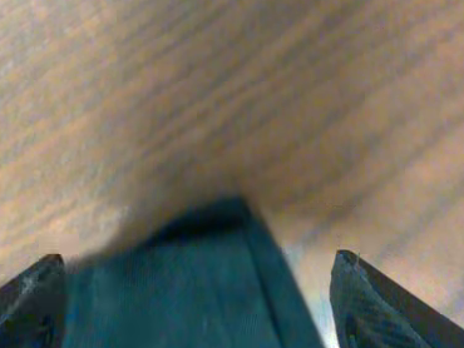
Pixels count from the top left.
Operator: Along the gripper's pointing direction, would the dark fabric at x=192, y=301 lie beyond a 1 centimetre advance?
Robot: Yep.
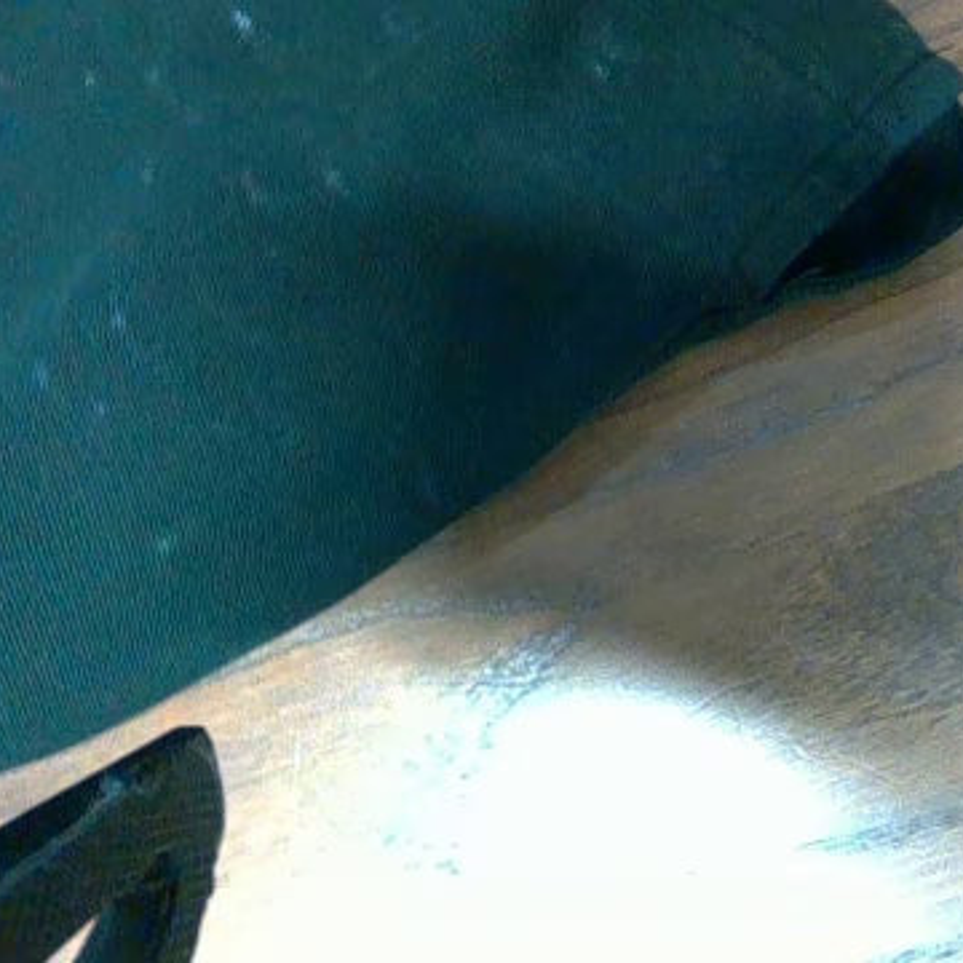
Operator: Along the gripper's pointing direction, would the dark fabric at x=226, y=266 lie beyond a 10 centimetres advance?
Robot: Nope.
